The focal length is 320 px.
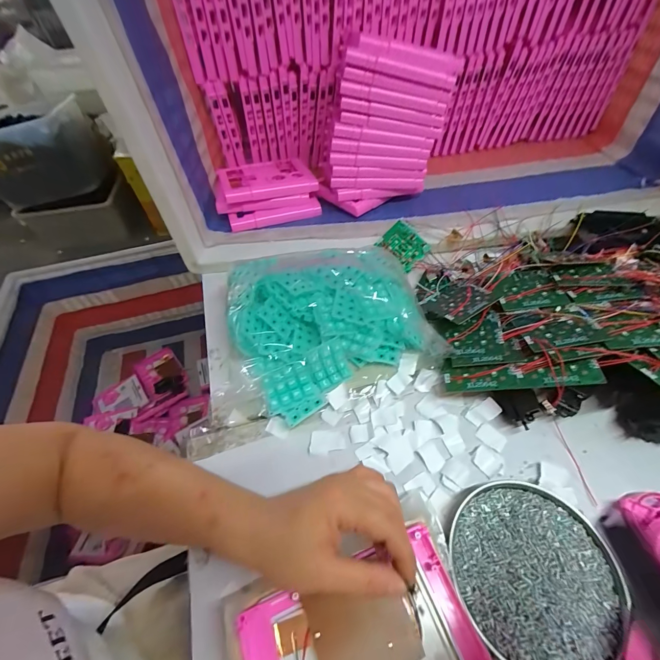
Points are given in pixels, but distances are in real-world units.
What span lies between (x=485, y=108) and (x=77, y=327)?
132.6cm

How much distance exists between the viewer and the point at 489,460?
0.343 meters

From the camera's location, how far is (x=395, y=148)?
0.523 meters

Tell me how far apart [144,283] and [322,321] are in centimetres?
88.6

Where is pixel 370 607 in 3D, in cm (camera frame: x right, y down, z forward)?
(3.2, 21.7, 25.0)

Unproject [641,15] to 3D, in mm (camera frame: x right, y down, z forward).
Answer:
(524, -529, 538)

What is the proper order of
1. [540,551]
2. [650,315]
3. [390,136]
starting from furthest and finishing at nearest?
[390,136] → [650,315] → [540,551]

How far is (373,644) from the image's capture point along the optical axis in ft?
0.777

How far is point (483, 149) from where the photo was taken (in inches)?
27.12

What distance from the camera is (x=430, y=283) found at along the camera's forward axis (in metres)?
0.468

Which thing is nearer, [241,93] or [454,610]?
[454,610]

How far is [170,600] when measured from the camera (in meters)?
0.344

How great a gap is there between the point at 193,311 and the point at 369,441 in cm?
100.7

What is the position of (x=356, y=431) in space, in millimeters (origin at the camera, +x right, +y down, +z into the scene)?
(30, 116, 365)

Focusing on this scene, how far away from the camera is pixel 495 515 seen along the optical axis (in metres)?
0.308

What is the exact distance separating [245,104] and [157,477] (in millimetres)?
635

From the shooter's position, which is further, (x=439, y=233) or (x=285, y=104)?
(x=285, y=104)

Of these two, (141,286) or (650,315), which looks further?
(141,286)

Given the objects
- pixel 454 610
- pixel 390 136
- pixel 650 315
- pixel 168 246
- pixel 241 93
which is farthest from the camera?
pixel 168 246

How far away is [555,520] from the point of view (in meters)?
0.295

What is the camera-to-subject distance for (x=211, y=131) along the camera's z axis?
0.629 meters

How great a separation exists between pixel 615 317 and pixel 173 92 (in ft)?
1.974

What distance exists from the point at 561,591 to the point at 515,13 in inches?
31.52
